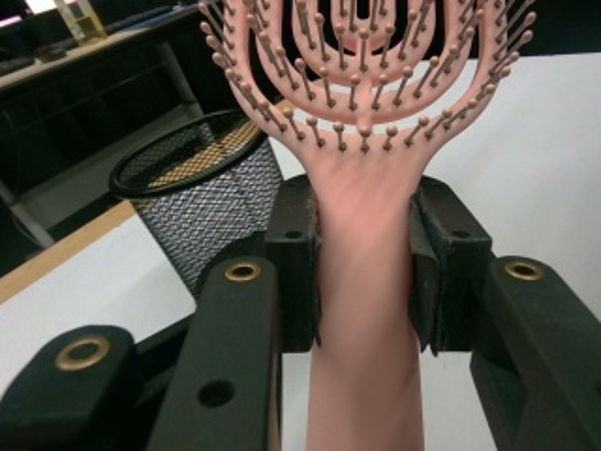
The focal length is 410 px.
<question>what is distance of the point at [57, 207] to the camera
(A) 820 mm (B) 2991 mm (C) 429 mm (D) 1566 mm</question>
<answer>D</answer>
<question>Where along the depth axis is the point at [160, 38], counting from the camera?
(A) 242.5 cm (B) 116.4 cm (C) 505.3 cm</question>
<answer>B</answer>
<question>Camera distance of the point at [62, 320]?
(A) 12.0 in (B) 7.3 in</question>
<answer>A</answer>
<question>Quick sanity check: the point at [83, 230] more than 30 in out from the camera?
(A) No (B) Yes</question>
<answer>A</answer>
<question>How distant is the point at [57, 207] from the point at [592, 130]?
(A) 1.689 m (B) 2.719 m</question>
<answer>A</answer>
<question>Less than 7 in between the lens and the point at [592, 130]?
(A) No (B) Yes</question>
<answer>A</answer>
